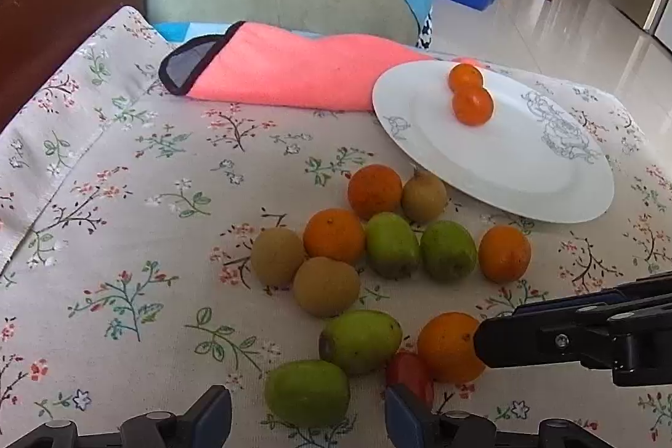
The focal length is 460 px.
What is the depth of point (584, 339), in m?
0.128
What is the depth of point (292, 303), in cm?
22.7
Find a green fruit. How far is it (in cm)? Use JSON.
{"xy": [307, 391], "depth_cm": 17.6}
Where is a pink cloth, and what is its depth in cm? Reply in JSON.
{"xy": [297, 71], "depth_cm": 32.9}
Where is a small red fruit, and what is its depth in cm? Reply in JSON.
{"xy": [408, 370], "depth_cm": 19.2}
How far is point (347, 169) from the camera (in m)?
0.291
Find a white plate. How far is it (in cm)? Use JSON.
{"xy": [494, 166], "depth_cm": 30.6}
